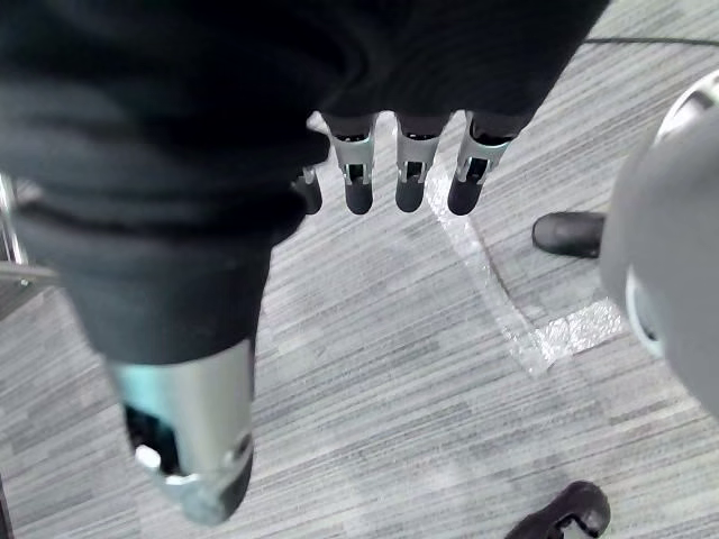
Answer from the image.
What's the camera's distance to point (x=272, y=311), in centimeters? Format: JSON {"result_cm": 67}
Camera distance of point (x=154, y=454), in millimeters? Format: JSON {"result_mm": 63}
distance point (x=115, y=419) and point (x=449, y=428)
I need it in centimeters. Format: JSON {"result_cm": 71}
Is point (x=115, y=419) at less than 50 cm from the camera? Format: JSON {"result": false}
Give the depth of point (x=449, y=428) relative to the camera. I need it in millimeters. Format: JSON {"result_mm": 544}
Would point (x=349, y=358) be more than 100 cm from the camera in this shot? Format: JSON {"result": false}
